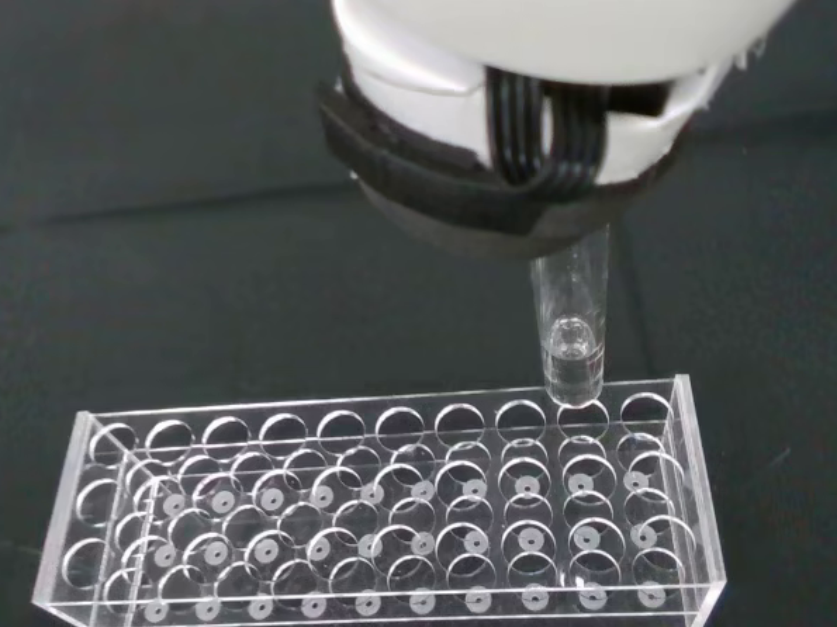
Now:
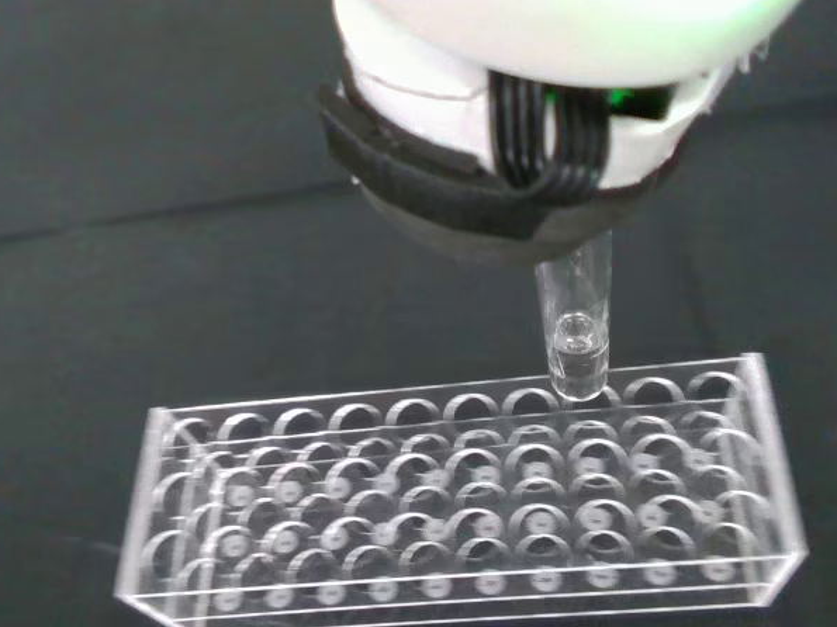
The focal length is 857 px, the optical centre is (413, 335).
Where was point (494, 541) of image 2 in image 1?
[424, 559]
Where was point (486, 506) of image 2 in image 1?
[416, 524]
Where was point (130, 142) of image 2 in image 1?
[83, 139]
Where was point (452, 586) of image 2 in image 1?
[382, 605]
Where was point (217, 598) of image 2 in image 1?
[143, 608]
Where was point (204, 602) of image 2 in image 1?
[129, 612]
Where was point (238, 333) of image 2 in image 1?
[181, 338]
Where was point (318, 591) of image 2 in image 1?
[248, 605]
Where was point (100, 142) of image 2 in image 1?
[53, 138]
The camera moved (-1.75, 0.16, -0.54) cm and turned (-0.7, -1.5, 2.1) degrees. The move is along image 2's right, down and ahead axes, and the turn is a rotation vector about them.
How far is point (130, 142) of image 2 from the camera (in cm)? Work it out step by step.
Match in image 1: (83, 139)
Lens distortion: small
Without the rotation = (83, 139) rotated by (0.7, 1.5, -2.1) degrees = (101, 142)
Shift in x = 101 - 130 = -29 px
Pixels from centre = 101 - 413 = -312 px
Depth = (focal length * move right - pixels from centre * move ahead) / shift = (857 * (-1.75) - (-312) * (-0.54)) / (-29) = (-1499.75 - 168.48) / (-29) = -1668.23 / (-29) = 57.5 cm
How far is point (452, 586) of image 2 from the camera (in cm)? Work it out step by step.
Match in image 1: (382, 605)
Lens distortion: small
Without the rotation = (382, 605) rotated by (0.7, 1.5, -2.1) degrees = (414, 594)
Shift in x = 414 - 452 = -38 px
Pixels from centre = 414 - 413 = 1 px
Depth = (focal length * move right - pixels from centre * move ahead) / shift = (857 * (-1.75) - 1 * (-0.54)) / (-38) = (-1499.75 - (-0.54)) / (-38) = -1499.21 / (-38) = 39.5 cm
